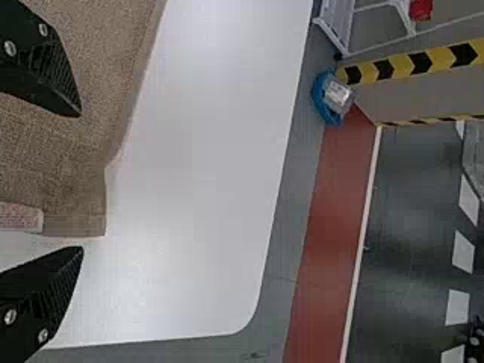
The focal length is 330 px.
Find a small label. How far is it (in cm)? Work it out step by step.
Pixel: (15, 217)
Edges: (15, 228), (18, 203)
Apparent span = sqrt((18 - 15)^2 + (228 - 203)^2) = 25 px
True span ≈ 1.6 cm
Depth = focal length * true span / apparent span = 330 * 1.6 / 25 = 21.1 cm
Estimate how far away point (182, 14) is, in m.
0.313
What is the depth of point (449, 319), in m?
5.358
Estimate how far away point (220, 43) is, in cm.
34.5
